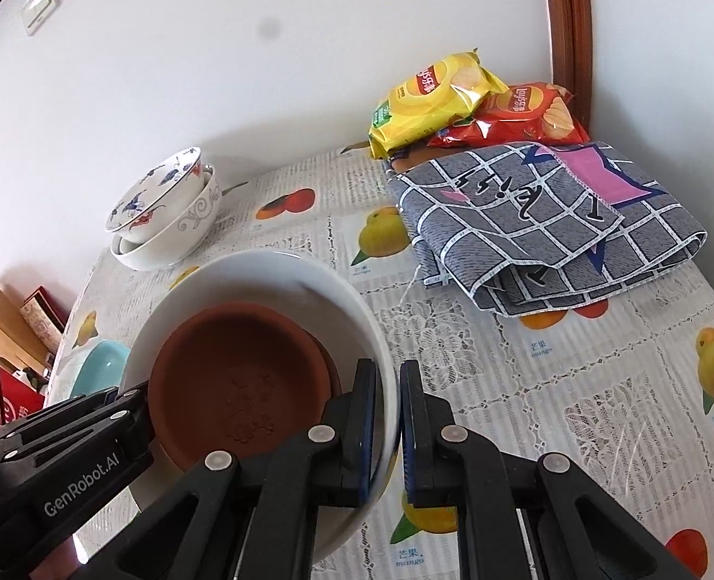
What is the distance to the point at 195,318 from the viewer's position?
0.124 meters

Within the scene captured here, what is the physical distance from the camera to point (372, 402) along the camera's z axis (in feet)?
0.302

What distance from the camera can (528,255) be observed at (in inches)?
8.52

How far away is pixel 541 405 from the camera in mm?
190

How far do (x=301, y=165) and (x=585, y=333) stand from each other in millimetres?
449

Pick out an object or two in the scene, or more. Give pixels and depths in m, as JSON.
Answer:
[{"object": "clay bowl", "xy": [235, 380], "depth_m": 0.126}, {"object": "white bowl", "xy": [272, 274], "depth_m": 0.134}, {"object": "red chip bag", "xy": [520, 114], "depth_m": 0.316}, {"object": "folded grey checked cloth", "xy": [542, 220], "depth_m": 0.251}]

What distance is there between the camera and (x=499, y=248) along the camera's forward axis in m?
0.202

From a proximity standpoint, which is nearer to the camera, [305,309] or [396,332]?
[305,309]

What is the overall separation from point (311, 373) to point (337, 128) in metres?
0.466

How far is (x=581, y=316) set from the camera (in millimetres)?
216

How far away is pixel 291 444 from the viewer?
75mm

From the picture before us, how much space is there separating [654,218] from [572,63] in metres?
0.380

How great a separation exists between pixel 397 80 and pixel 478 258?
0.383m

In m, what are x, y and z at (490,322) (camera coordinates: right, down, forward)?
(0.102, 0.025, 0.238)

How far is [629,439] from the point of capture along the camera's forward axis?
14.9cm

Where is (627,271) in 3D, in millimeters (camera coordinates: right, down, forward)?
(217, -14, 202)

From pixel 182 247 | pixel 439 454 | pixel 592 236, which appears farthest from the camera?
pixel 182 247

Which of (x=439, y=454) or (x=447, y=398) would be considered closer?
(x=439, y=454)
